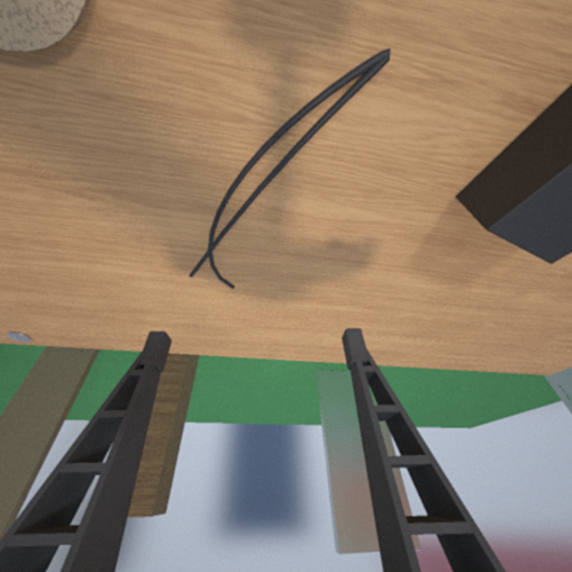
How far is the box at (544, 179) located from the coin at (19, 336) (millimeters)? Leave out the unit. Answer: 453
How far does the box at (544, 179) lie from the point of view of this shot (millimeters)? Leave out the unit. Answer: 119
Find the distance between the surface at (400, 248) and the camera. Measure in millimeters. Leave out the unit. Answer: 192
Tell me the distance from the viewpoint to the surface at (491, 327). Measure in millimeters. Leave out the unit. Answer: 283
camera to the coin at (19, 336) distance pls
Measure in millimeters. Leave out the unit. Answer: 265
